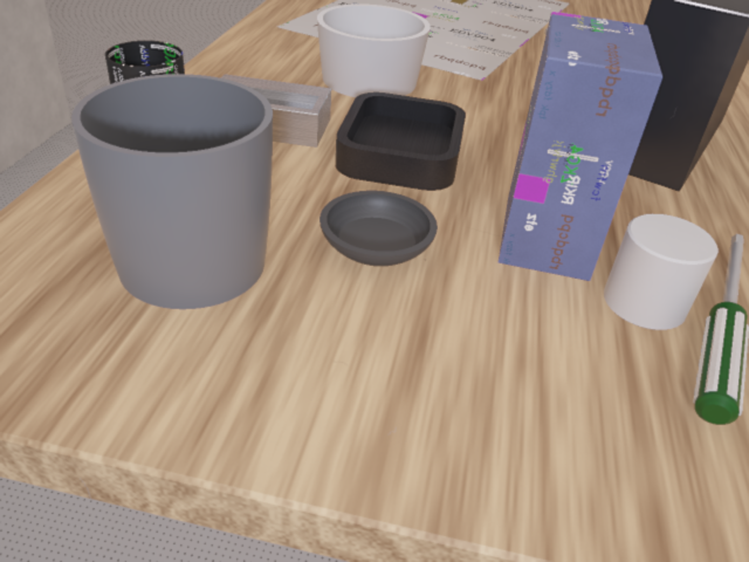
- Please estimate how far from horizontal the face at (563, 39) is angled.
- 0 degrees
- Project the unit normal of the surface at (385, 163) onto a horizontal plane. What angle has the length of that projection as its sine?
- 90 degrees
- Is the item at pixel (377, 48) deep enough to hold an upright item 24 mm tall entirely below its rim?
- Yes
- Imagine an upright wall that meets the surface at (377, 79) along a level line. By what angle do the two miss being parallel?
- 7 degrees
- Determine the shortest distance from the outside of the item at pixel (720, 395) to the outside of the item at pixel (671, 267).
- 8 mm
